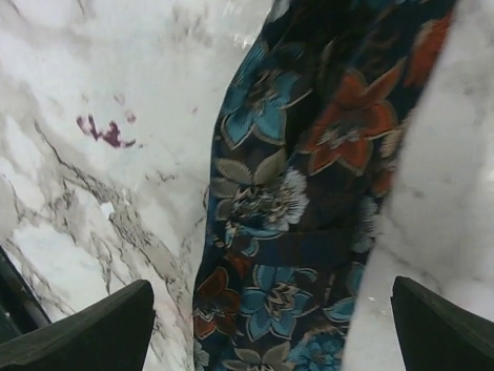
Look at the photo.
The white flower at pixel (x=280, y=5) is how far from the camera? (Unit: centimetres) Just the number.
12.3
Find the left/right offset of the white flower at pixel (x=280, y=5) relative to the tips of the gripper. (Unit: centimetres)
right 0.4
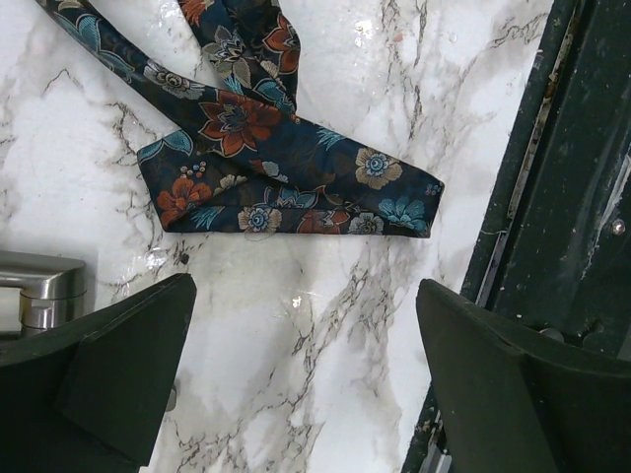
The floral necktie is how far from the camera? (Unit: centimetres) Just the number.
19.3
Find the left/right offset of the floral necktie relative to the tips of the gripper. (Unit: centimetres)
left 2.9
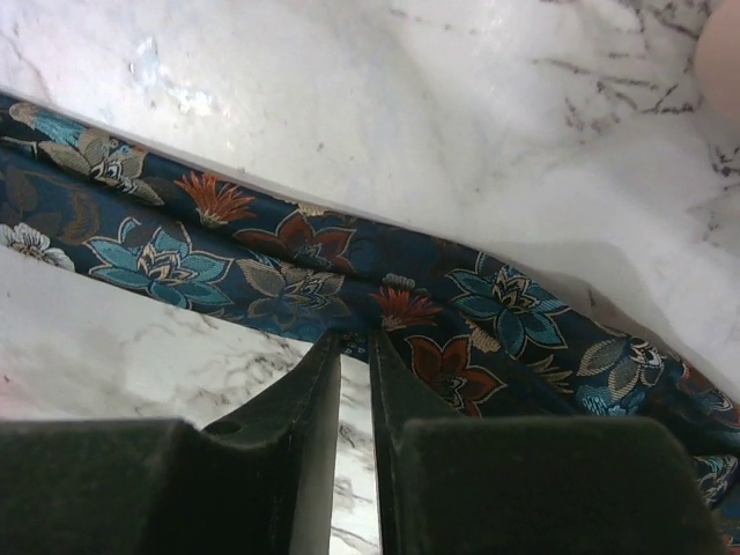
The white flower at pixel (x=24, y=239) is how far from the camera? (Unit: centimetres) Just the number.
14.1
Find the left/right offset of the white flower at pixel (x=24, y=239) relative to the tips of the gripper. (Unit: centimetres)
left 10.3
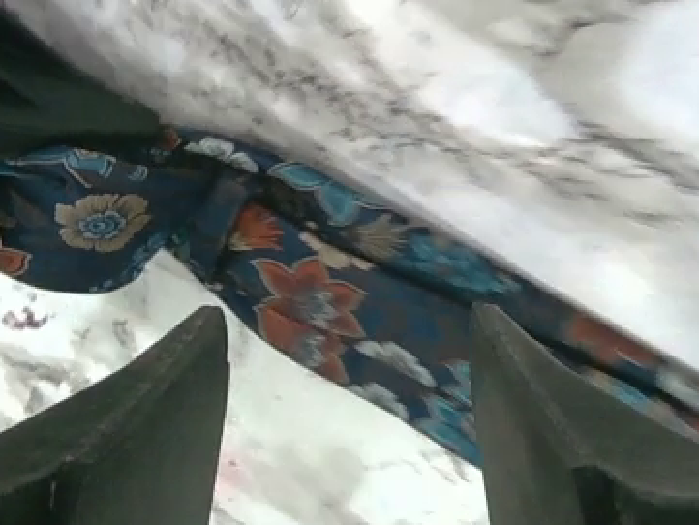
The dark blue floral fabric necktie is how far from the camera? (Unit: centimetres) Just the number.
23.4
